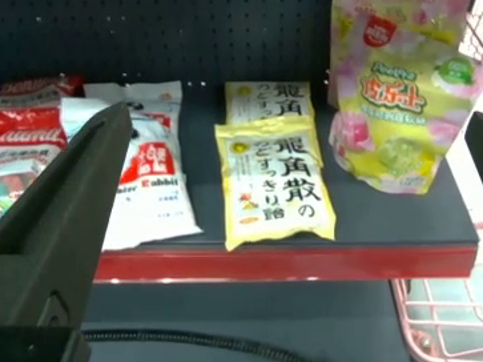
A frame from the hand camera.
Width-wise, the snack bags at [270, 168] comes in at 4.6 in.
